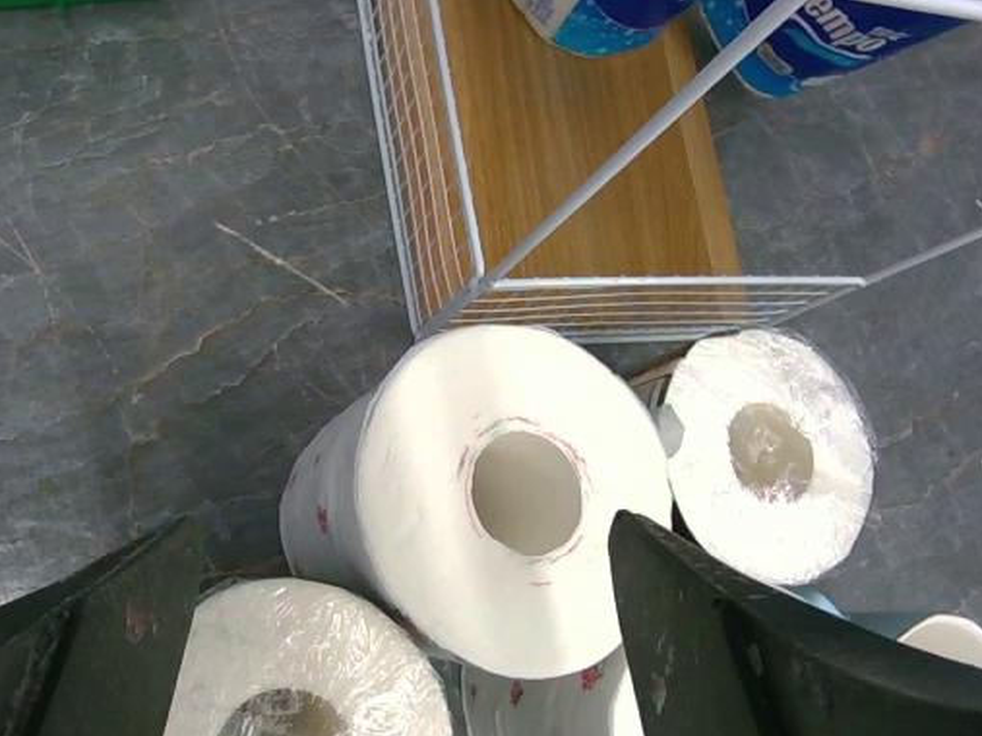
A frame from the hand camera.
Q: If the image were flipped so that up becomes down, which side of the plastic-wrapped roll seen at (764, 430) would the plain roll seen at (463, 490) be on, right or left?
[a] right
[b] left
A: [b] left
Q: Tapping the plain roll seen at (463, 490) on its right side as the camera sees it: will that move the plain roll seen at (463, 490) away from the plastic-wrapped roll seen at (764, 430)?
[a] no
[b] yes
A: [b] yes
